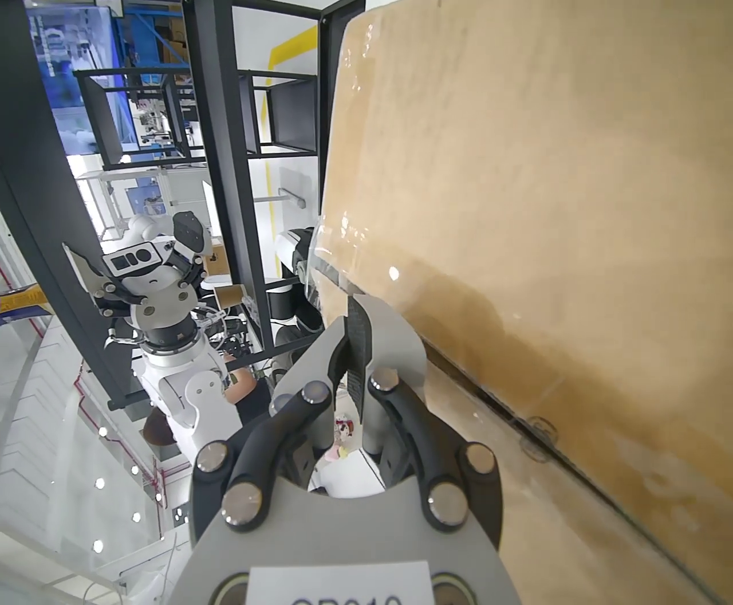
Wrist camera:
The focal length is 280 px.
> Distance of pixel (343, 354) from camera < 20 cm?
yes
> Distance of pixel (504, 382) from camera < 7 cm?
no
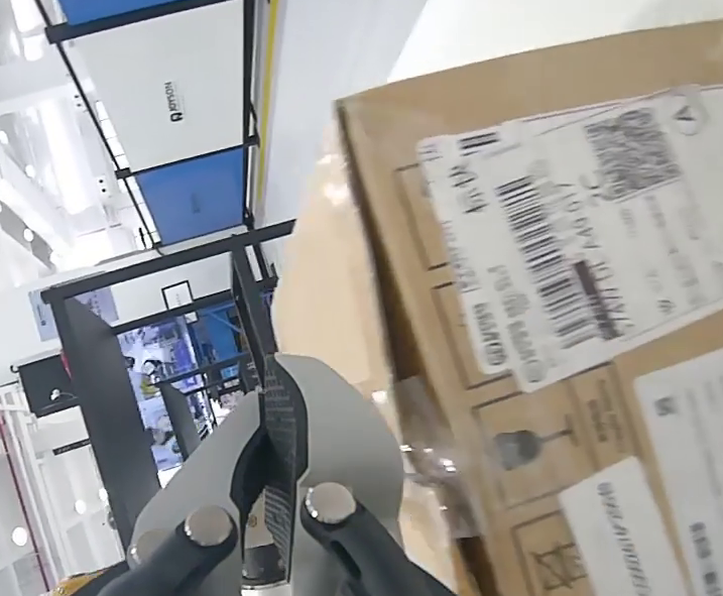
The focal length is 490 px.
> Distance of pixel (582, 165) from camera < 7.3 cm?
no
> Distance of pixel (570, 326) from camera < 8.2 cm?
no
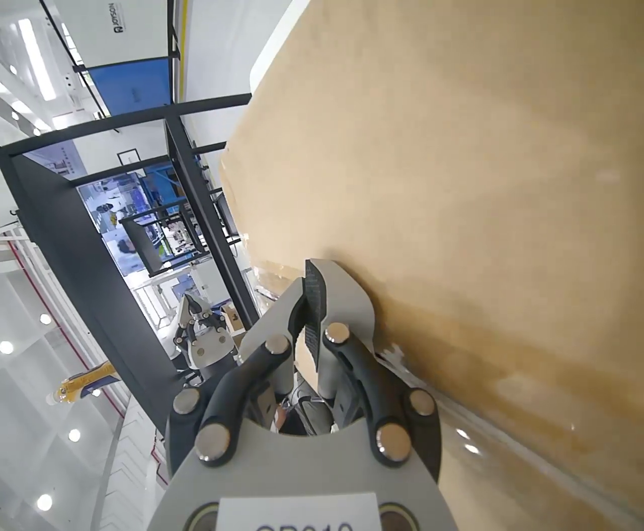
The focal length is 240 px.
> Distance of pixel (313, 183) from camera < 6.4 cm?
no
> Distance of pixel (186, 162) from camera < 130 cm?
yes
